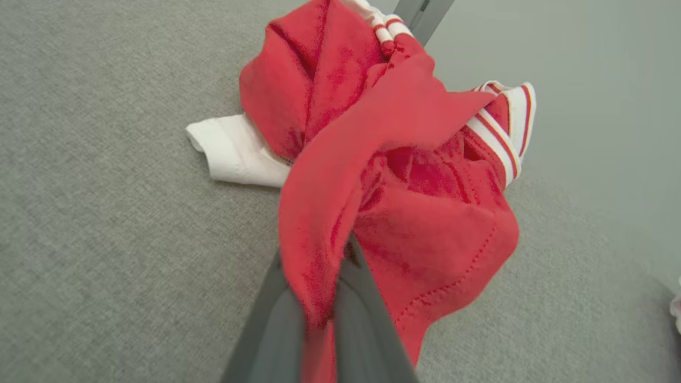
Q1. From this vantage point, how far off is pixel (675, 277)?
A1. 32.1 centimeters

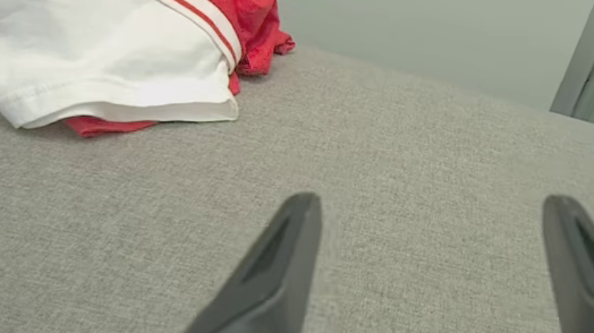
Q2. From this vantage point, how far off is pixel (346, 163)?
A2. 31.4 centimeters

